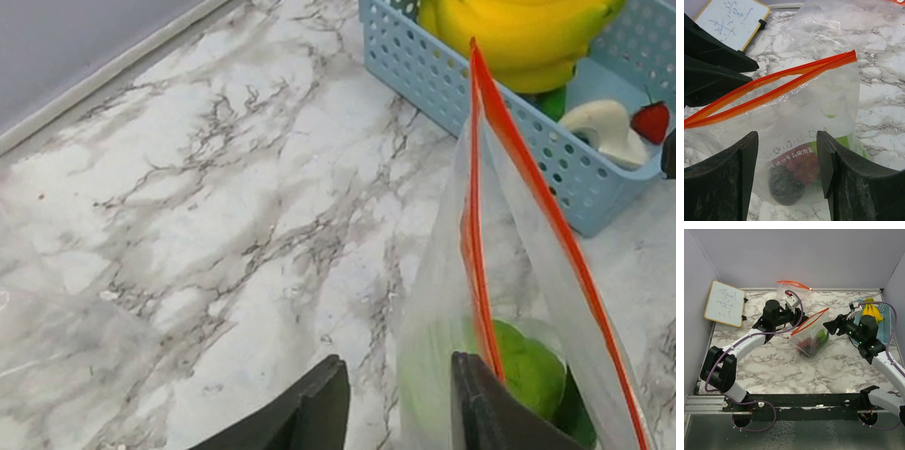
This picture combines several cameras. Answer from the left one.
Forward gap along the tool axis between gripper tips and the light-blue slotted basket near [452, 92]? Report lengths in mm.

347mm

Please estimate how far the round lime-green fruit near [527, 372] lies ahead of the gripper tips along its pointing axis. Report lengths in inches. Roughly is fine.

3in

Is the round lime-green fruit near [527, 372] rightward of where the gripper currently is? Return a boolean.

true

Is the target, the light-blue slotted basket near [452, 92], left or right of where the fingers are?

right

